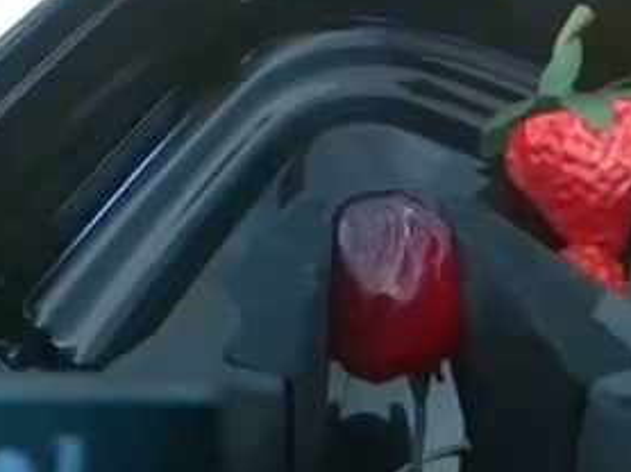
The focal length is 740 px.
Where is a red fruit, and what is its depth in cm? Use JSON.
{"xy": [396, 309], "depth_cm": 8.9}
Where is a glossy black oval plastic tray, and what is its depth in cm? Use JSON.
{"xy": [264, 69], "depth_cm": 18.7}
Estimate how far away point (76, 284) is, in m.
0.158
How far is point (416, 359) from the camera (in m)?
0.090
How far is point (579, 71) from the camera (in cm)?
16.4
